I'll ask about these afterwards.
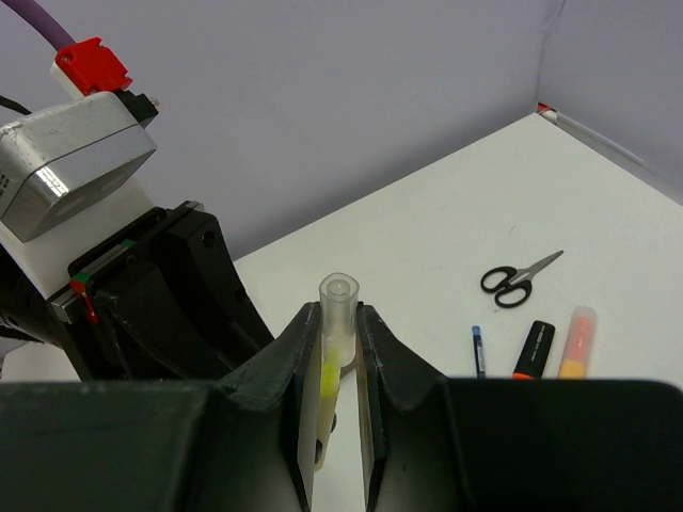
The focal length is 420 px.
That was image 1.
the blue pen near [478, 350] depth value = 48.2 cm.
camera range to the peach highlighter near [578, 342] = 44.9 cm.
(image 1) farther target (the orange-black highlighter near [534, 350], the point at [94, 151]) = The orange-black highlighter near [534, 350].
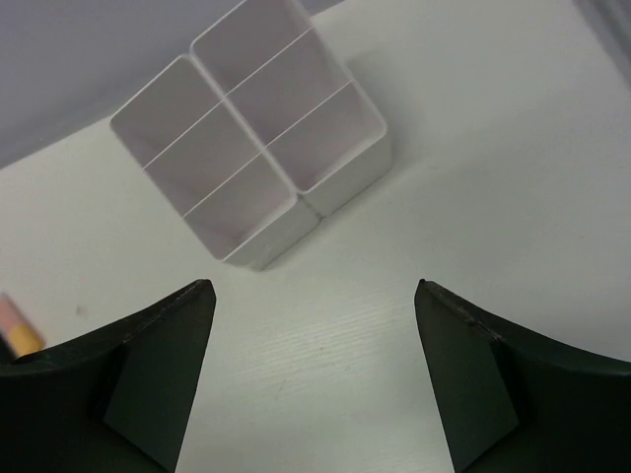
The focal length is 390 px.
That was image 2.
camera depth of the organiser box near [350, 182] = 35.8 cm.
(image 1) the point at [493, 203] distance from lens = 62.0 cm.
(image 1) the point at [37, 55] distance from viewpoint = 43.6 cm.
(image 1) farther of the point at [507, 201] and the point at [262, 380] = The point at [507, 201].
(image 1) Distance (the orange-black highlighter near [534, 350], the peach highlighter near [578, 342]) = 4.6 cm.
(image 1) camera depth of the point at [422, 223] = 63.3 cm.
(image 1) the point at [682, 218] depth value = 52.3 cm.
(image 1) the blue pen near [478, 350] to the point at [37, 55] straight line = 57.6 cm.
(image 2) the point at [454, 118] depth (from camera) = 37.8 cm.
